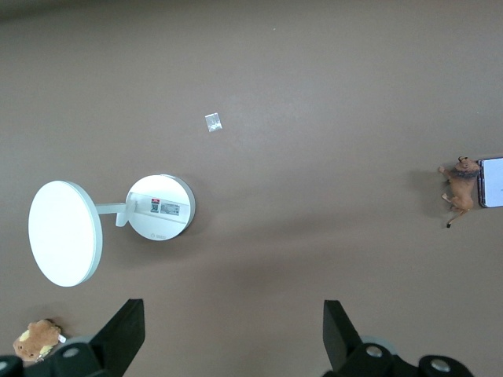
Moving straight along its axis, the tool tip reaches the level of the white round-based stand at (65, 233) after 16.5 centimeters.
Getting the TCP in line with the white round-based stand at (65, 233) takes 19.5 centimeters left and 0.2 centimeters up.
